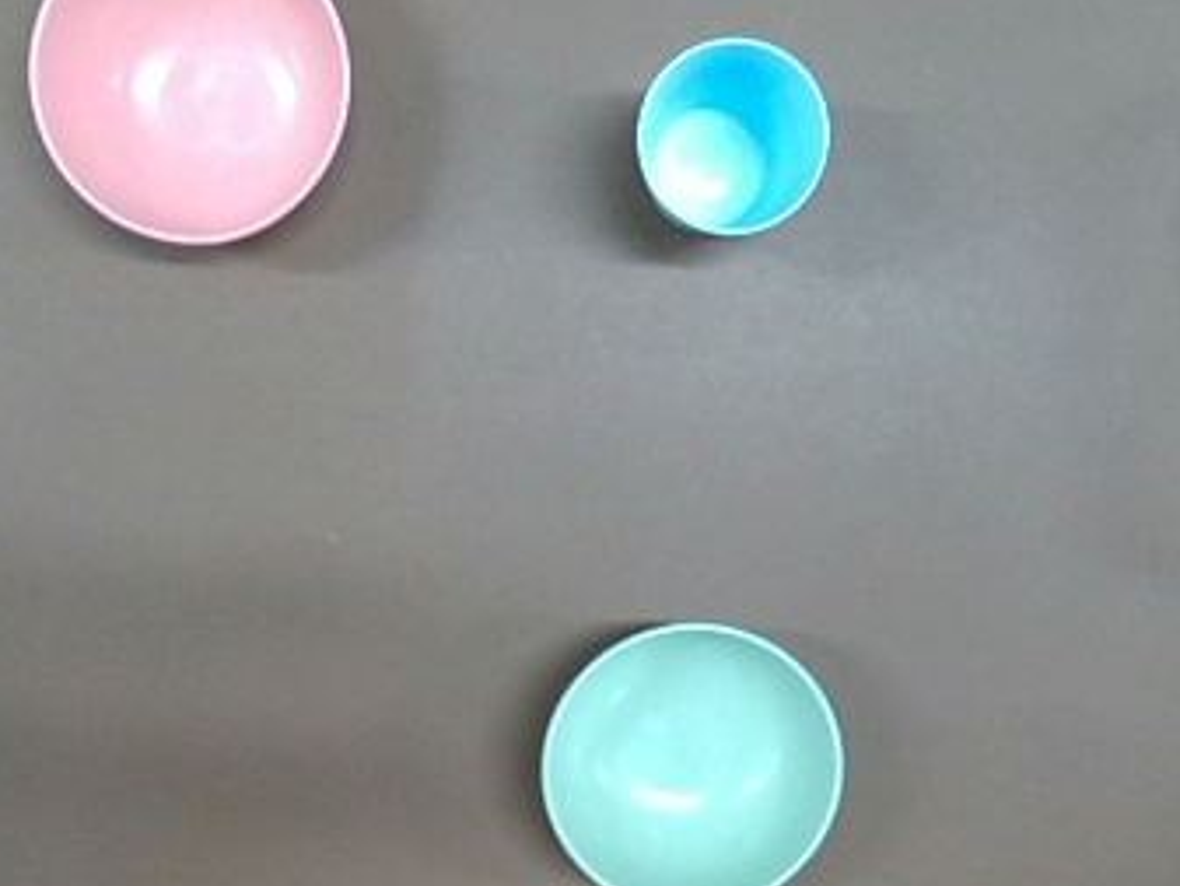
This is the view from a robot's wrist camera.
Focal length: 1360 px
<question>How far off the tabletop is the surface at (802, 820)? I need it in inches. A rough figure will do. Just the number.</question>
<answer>1</answer>
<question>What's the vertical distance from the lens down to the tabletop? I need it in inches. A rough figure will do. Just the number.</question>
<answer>25</answer>
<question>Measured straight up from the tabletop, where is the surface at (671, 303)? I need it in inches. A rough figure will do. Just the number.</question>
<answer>0</answer>
